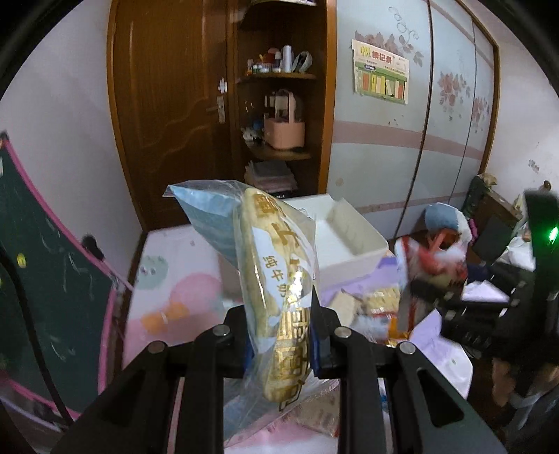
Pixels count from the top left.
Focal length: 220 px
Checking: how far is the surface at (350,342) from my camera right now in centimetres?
7.3cm

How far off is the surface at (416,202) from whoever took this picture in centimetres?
144.5cm

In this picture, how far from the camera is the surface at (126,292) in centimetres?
106.3cm

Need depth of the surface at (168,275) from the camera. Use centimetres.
46.6cm

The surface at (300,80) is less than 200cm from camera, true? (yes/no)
yes

